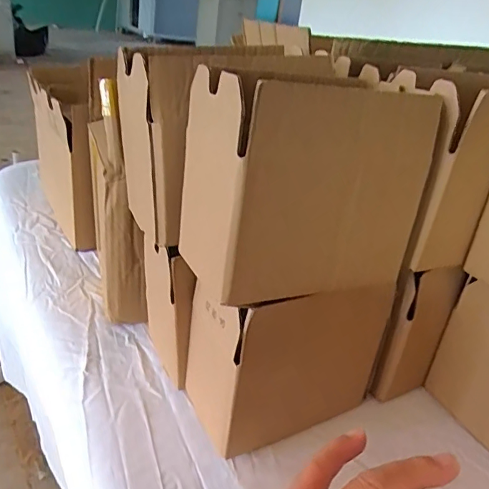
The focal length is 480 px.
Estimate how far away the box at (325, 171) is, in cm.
39.3
